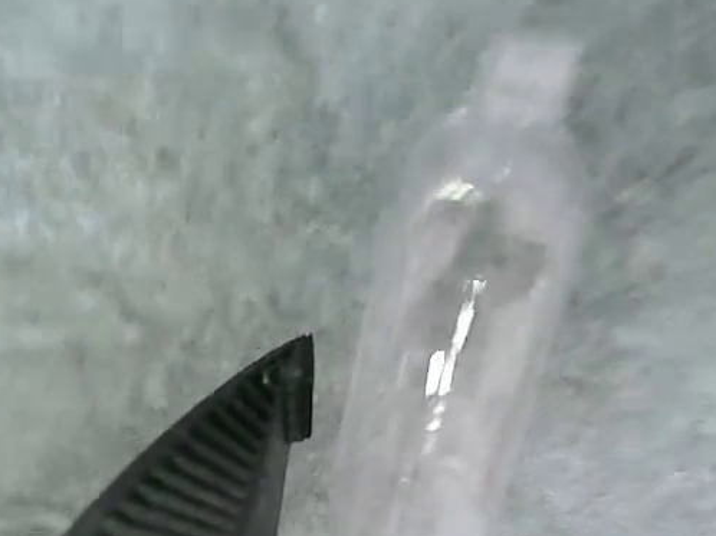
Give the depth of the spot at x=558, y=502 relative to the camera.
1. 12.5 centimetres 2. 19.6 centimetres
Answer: 2
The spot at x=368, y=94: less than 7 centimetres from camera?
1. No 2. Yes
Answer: 1
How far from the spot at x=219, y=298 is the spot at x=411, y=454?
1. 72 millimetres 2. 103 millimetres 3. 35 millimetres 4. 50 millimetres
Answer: 1
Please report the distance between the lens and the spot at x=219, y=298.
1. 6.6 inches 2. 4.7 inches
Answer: 1
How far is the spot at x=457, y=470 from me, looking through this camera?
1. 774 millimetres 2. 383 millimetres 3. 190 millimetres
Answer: 3
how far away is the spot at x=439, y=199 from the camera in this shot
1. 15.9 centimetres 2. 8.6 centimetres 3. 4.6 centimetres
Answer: 1
